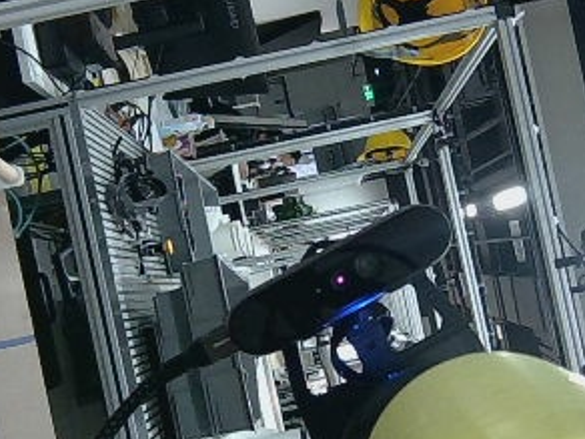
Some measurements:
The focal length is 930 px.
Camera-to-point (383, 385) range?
0.300m
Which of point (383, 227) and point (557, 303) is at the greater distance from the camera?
point (557, 303)
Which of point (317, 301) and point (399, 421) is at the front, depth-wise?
point (399, 421)
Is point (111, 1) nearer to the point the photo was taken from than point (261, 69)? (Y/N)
Y
